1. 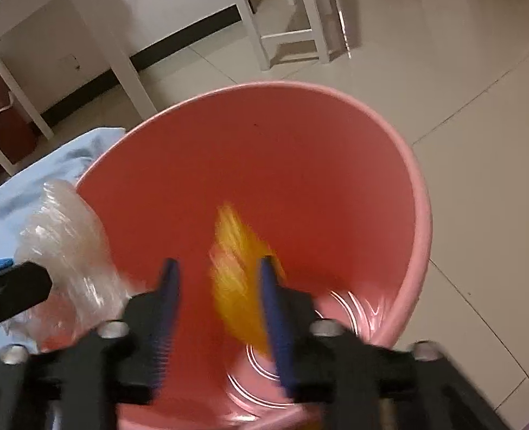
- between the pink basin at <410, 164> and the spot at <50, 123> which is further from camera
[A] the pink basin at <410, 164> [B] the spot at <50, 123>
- B
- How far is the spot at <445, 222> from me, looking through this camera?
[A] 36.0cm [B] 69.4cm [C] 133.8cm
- B
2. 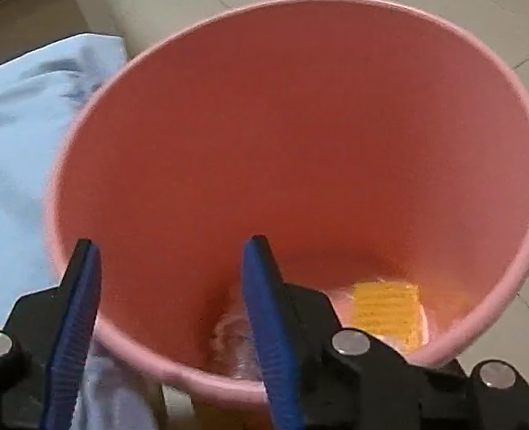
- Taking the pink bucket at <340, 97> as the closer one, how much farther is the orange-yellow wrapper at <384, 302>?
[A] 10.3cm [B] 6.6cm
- B
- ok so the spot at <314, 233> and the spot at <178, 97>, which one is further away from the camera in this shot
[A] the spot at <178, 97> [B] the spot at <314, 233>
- B
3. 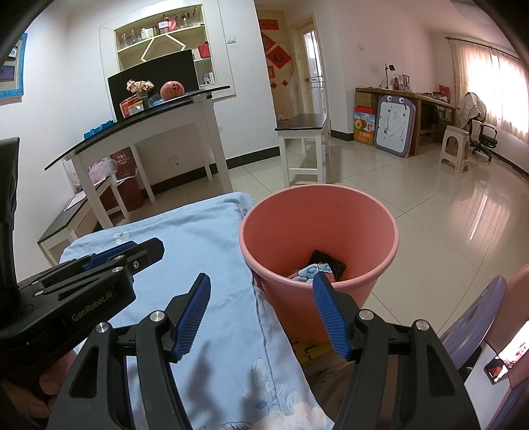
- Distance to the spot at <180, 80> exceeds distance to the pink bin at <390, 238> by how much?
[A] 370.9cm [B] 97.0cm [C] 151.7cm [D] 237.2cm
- B
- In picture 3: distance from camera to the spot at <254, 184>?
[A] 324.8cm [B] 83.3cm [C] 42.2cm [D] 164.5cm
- D
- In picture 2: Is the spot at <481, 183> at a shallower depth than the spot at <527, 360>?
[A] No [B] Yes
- B
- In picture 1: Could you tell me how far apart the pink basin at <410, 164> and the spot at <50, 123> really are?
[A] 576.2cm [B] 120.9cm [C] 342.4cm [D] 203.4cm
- D
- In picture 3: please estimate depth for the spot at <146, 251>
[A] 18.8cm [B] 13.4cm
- B
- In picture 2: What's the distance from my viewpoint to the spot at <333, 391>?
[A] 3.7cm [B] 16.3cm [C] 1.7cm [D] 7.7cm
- D
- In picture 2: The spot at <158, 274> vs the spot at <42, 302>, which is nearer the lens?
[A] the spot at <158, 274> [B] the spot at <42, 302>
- B
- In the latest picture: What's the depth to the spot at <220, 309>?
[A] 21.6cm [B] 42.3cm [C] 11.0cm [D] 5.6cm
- A
